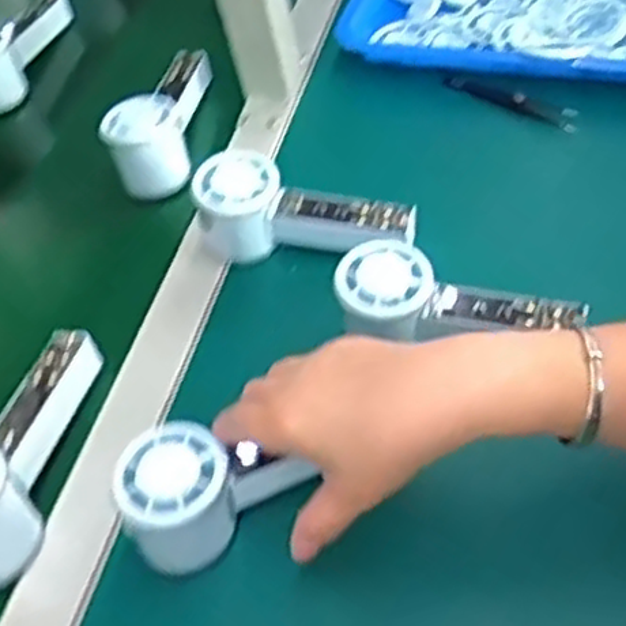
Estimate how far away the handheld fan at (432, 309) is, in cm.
54.5
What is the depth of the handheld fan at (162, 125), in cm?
72.2
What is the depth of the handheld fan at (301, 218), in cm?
62.1
